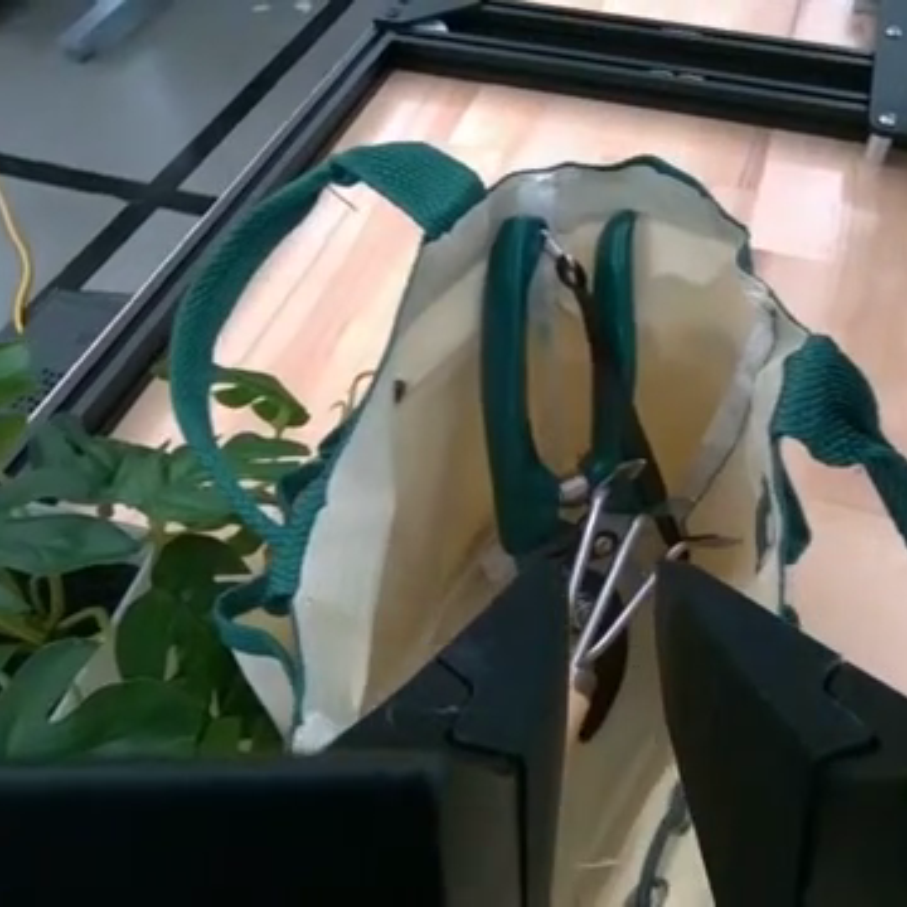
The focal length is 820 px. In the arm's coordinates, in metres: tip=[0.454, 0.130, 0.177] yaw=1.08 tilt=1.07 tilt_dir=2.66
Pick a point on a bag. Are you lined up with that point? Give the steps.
Bag: at (389, 555)
Spot straight below the gripper: below the picture
Gap right in the picture: about -0.042 m
Gap up in the picture: about 0.039 m
Picture right, in the arm's axes = (cos(yaw), sin(yaw)) = (cos(1.08), sin(1.08)) = (0.471, 0.882)
Picture up, in the arm's axes = (-sin(yaw), cos(yaw)) = (-0.882, 0.471)
Move = gap right * picture right + gap up * picture up = -0.042 * (0.471, 0.882) + 0.039 * (-0.882, 0.471) = (-0.054, -0.019) m
Target = tip + move = (0.454, 0.130) + (-0.054, -0.019) = (0.400, 0.111) m
Distance to move = sqrt((-0.054)^2 + (-0.019)^2) = 0.057 m
Lined up (within 0.02 m)? 0.057 >= 0.02, so no
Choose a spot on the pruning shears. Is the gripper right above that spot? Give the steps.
Pruning shears: at (515, 379)
Spot straight below the gripper: below the picture
Gap right in the picture: about -0.018 m
Gap up in the picture: about 0.098 m
Picture right, in the arm's axes = (cos(yaw), sin(yaw)) = (cos(1.08), sin(1.08)) = (0.471, 0.882)
Picture up, in the arm's axes = (-sin(yaw), cos(yaw)) = (-0.882, 0.471)
Move = gap right * picture right + gap up * picture up = -0.018 * (0.471, 0.882) + 0.098 * (-0.882, 0.471) = (-0.095, 0.030) m
Target = tip + move = (0.454, 0.130) + (-0.095, 0.030) = (0.359, 0.160) m
Distance to move = sqrt((-0.095)^2 + 0.030^2) = 0.100 m
Lined up (within 0.02 m)? 0.100 >= 0.02, so no
